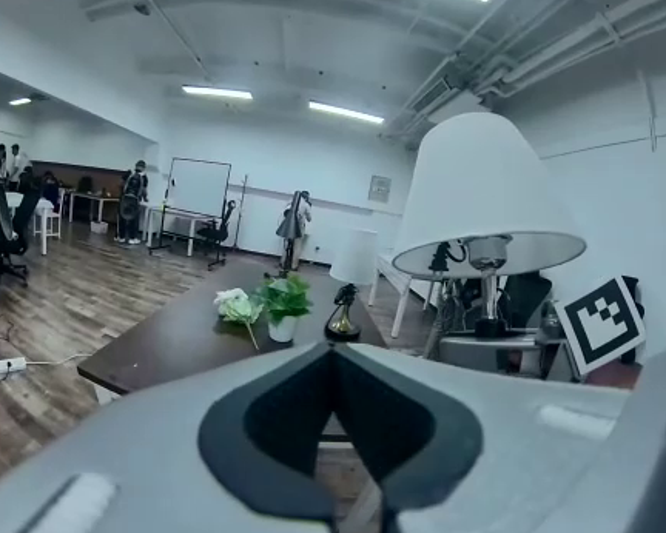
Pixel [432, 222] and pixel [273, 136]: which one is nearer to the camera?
pixel [432, 222]
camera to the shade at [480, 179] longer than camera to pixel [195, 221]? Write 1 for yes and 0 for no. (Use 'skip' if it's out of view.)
0
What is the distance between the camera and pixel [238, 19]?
1.71 m
